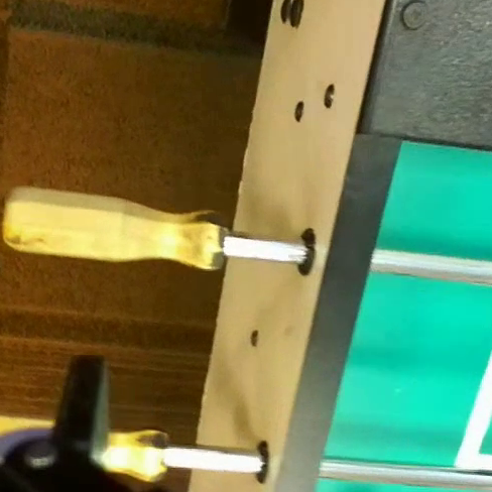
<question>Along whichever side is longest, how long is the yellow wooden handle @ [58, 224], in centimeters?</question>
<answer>12.1 cm</answer>
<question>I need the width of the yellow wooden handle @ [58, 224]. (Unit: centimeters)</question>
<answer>3.6 cm</answer>
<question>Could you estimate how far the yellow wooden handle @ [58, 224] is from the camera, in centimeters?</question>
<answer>40.7 cm</answer>
